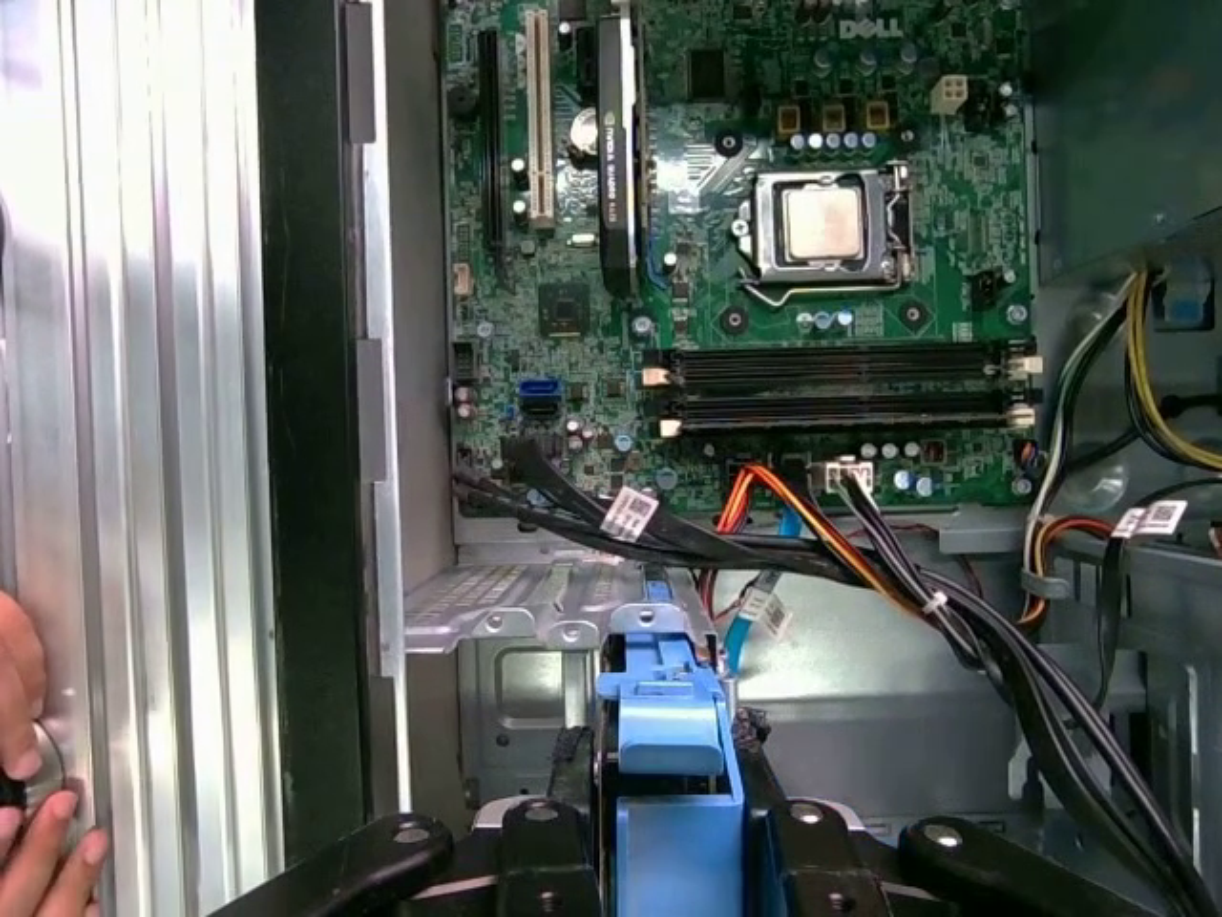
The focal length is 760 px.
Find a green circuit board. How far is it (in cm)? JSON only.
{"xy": [736, 67], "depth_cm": 31.6}
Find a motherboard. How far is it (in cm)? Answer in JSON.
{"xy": [739, 239], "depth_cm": 31.6}
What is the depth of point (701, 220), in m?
0.316
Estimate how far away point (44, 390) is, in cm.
34.2
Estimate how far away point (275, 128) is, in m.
0.162
